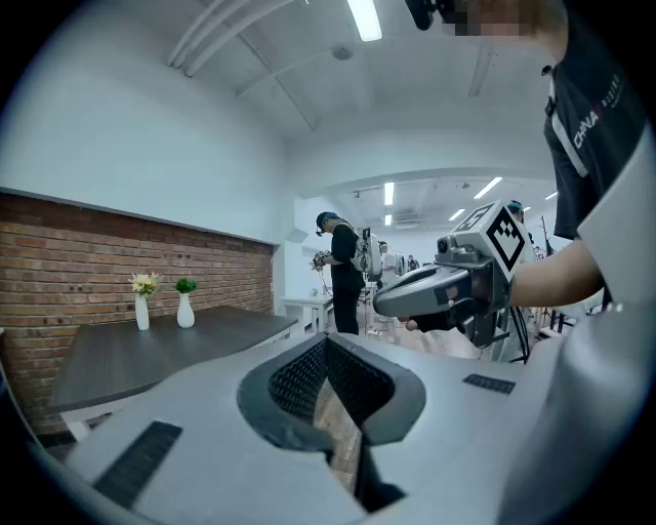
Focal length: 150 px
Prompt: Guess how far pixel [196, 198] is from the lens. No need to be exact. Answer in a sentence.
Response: Pixel [196, 198] is at a depth of 0.9 metres.

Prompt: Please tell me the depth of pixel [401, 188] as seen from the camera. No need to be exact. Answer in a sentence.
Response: The estimated depth of pixel [401, 188] from the camera is 3.4 metres.

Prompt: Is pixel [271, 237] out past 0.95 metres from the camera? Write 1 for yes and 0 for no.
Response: 1

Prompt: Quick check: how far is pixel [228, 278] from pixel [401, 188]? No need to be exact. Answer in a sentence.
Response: From pixel [228, 278] to pixel [401, 188] it is 3.9 metres.

